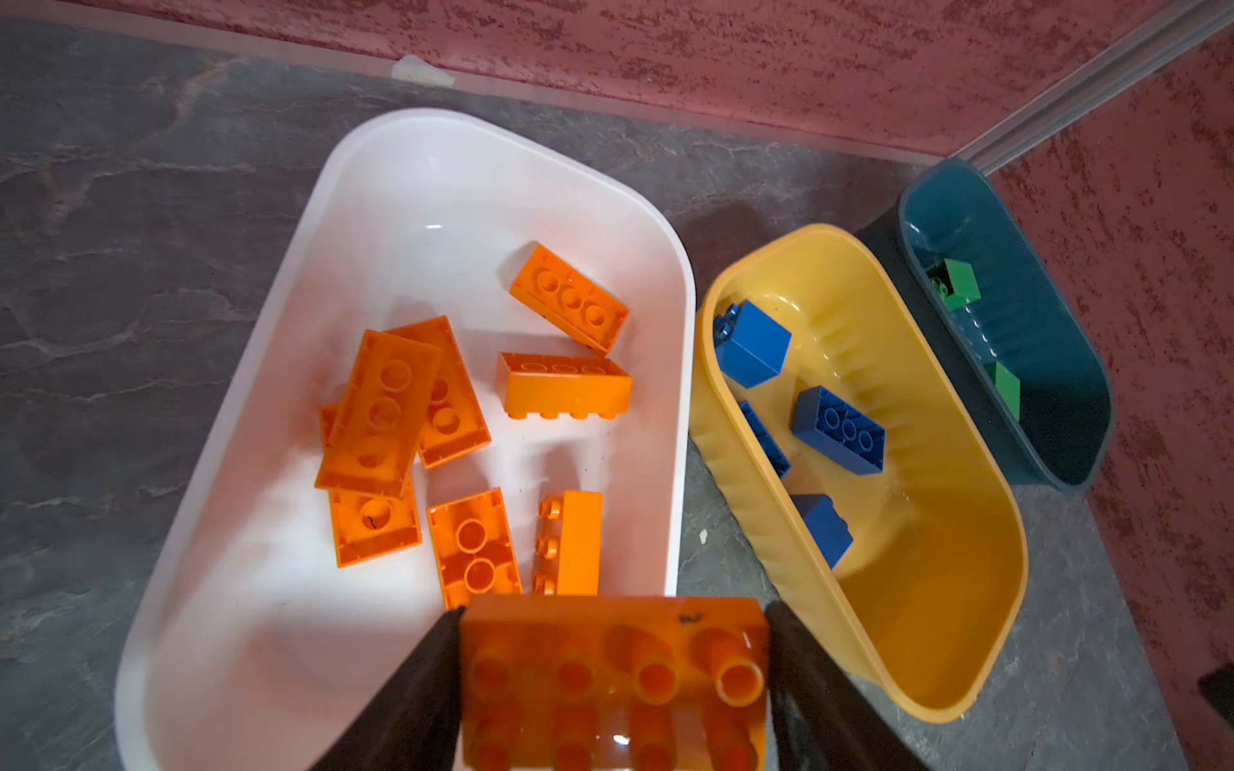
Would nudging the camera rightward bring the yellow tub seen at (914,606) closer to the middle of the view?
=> yes
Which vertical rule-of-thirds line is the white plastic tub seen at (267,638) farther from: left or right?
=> right
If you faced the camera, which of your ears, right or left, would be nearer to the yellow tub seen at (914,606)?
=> left
